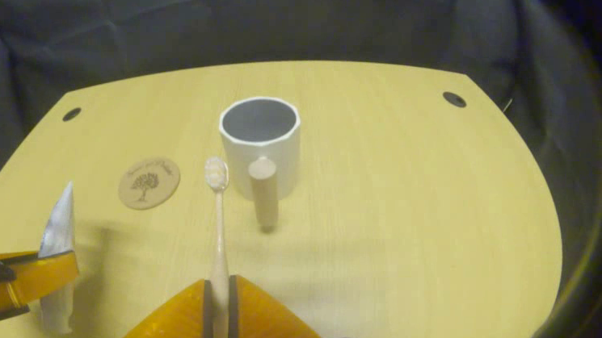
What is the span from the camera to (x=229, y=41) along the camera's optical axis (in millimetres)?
559

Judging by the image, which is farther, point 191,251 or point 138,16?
point 138,16

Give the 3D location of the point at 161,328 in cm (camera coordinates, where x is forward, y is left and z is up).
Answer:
(7.5, 5.0, -7.5)

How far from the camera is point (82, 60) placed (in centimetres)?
51.9

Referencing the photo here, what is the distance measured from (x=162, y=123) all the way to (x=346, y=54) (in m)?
0.48

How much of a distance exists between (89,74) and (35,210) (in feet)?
1.97

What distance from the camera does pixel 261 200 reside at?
20.6cm

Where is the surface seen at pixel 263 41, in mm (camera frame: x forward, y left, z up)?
(564, 70, 355)

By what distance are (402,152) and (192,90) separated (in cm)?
39.7

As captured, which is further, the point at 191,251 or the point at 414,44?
the point at 414,44

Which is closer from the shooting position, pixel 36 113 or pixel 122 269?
pixel 122 269

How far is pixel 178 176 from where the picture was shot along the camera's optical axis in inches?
11.67

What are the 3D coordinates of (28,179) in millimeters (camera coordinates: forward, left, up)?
(265, 469, -18)

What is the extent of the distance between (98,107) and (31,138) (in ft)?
0.67

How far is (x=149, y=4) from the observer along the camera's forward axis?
448 mm

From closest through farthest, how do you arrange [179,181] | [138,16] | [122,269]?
[122,269] → [179,181] → [138,16]

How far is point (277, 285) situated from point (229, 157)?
0.479 ft

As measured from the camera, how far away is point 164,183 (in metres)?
0.29

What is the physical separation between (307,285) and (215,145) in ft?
0.79

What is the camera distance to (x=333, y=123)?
38.5cm

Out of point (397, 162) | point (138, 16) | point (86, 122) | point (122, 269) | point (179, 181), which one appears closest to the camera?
point (122, 269)

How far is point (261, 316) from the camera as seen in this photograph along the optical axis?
9.8cm

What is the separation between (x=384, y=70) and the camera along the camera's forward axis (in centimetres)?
52.8
